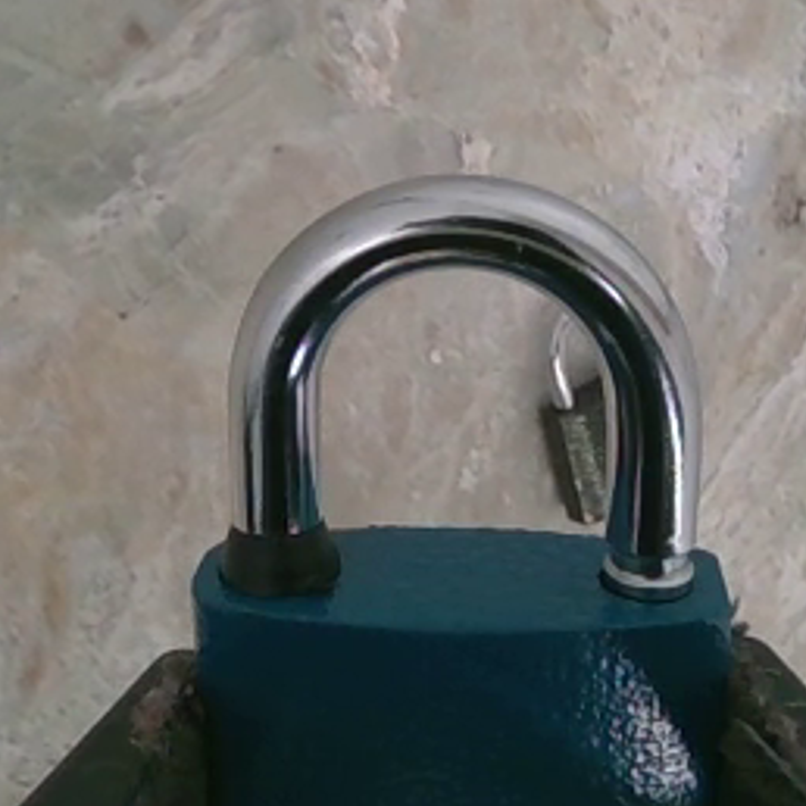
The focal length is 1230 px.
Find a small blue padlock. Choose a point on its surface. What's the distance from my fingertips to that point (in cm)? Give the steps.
Where the fingertips would meet: pixel (454, 711), depth ~ 9.6 cm
Small blue padlock: pixel (463, 720), depth ~ 8.3 cm
Forward = object depth - fingertip depth = 8.3 - 9.6 = -1.3 cm
Right of the fingertips ~ 0.0 cm
Down from the fingertips ~ -0.4 cm
Distance = sqrt(forward**2 + right**2 + down**2) = sqrt((-1.3)**2 + 0.0**2 + (-0.4)**2) = 1.4 cm
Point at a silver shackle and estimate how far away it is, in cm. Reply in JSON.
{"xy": [513, 229], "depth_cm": 8.2}
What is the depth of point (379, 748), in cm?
8.4
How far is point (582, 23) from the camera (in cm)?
27.8
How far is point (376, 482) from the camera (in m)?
0.26
